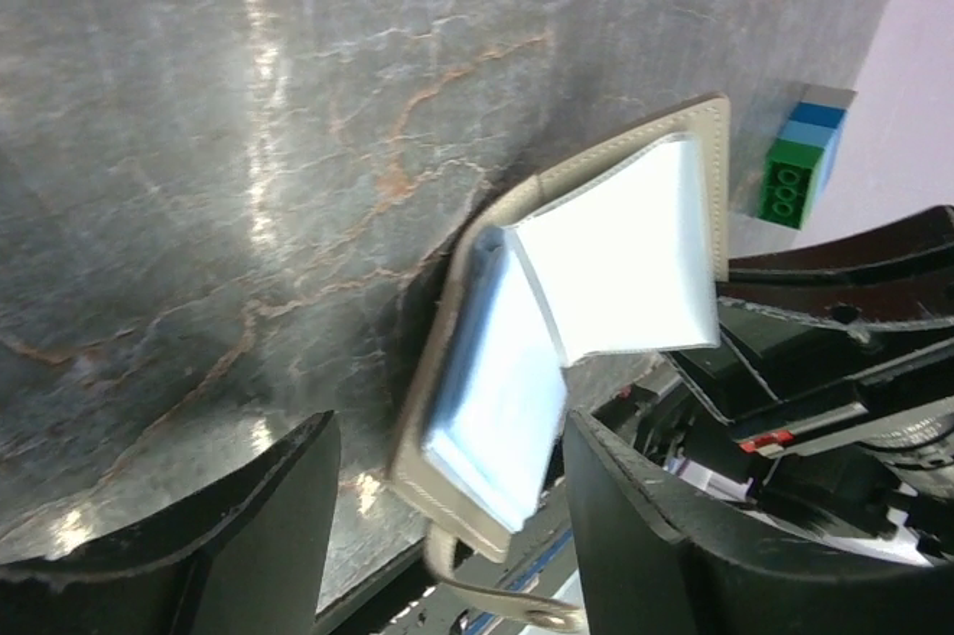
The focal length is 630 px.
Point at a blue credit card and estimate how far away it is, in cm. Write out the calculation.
Position in the image: (501, 397)
Edges: (472, 498), (532, 289)
Size in pixels = sqrt((532 - 472)^2 + (498 - 289)^2) = 217 px
Real size ≈ 6.7 cm
Distance from the camera = focal length * real size / size in pixels = 630 * 6.7 / 217 = 19.5 cm
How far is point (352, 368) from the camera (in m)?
0.165
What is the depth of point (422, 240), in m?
0.167
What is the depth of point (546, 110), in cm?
18.9
